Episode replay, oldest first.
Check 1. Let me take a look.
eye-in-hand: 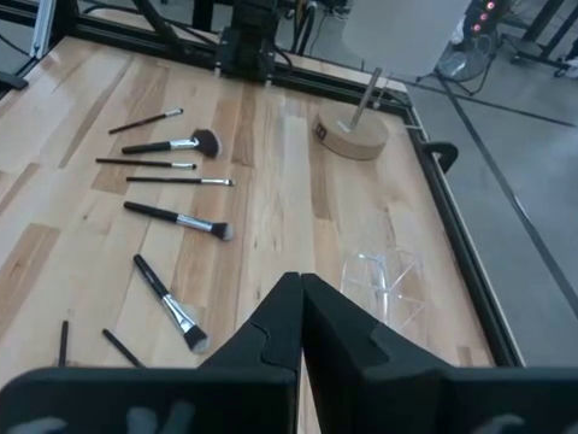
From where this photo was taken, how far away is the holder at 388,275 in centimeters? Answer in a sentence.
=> The estimated depth of the holder at 388,275 from the camera is 54.3 cm.
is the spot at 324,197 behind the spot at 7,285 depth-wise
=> Yes
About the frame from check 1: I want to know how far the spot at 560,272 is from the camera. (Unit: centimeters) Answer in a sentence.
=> The camera depth at the spot at 560,272 is 210.7 cm.
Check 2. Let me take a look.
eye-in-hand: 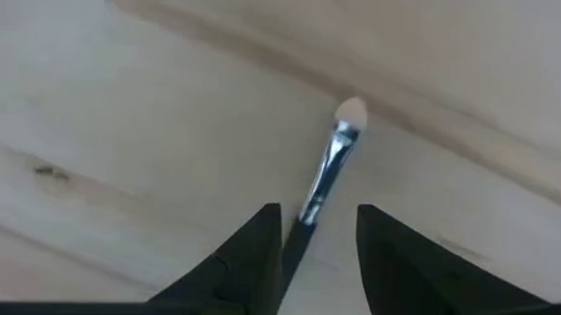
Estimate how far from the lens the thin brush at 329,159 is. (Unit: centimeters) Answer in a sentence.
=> The thin brush at 329,159 appears at a camera distance of 11.6 cm.
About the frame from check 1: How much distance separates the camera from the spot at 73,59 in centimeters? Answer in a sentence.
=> Looking through the camera, the spot at 73,59 is about 68.8 cm away.
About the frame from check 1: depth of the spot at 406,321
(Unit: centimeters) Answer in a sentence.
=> The distance between the lens and the spot at 406,321 is 49.8 cm.
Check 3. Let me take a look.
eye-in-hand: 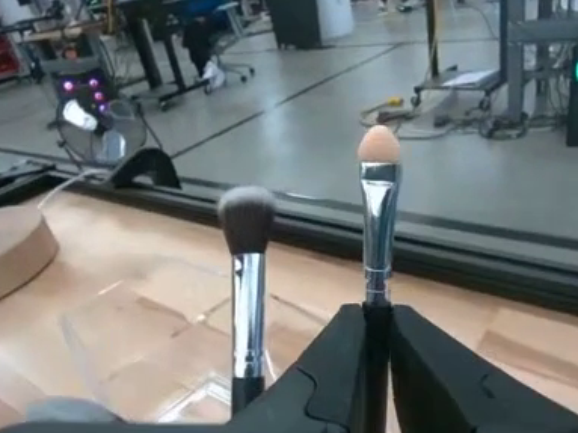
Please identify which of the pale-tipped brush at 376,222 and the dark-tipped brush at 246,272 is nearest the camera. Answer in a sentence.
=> Depth-wise, of the pale-tipped brush at 376,222 and the dark-tipped brush at 246,272, the nearer is the pale-tipped brush.
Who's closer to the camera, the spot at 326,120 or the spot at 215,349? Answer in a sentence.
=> Looking at the spot at 326,120 and the spot at 215,349, the camera sits closer to the spot at 215,349.
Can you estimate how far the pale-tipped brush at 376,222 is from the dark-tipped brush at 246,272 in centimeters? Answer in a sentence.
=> The estimated distance from the pale-tipped brush at 376,222 to the dark-tipped brush at 246,272 is 8.6 cm.
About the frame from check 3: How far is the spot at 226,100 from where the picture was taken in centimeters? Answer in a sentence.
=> The spot at 226,100 sits 450.6 cm from the camera.
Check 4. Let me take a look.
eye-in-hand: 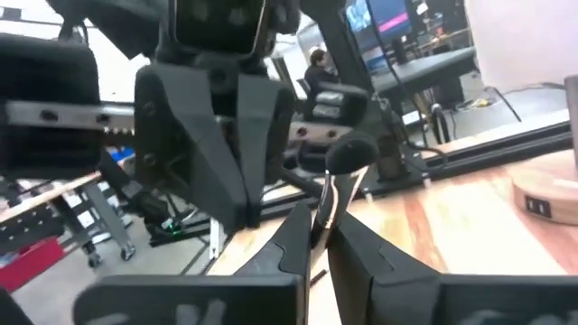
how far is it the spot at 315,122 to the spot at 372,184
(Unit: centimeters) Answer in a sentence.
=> From the spot at 315,122 to the spot at 372,184 it is 42.2 cm.
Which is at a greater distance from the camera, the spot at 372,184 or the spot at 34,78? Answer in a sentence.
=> Measured from the camera, the farther of the spot at 372,184 and the spot at 34,78 is the spot at 372,184.
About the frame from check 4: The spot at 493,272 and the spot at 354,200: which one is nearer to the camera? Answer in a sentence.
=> Measured from the camera, the closer of the spot at 493,272 and the spot at 354,200 is the spot at 493,272.
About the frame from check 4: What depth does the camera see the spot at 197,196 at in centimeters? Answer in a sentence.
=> The spot at 197,196 is at a depth of 11.6 cm.
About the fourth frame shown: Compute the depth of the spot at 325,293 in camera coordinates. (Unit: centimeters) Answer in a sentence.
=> The spot at 325,293 lies at roughly 37.5 cm from the camera.
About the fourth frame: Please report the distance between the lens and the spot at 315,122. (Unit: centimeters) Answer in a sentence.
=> Relative to the camera, the spot at 315,122 sits at a depth of 18.6 cm.
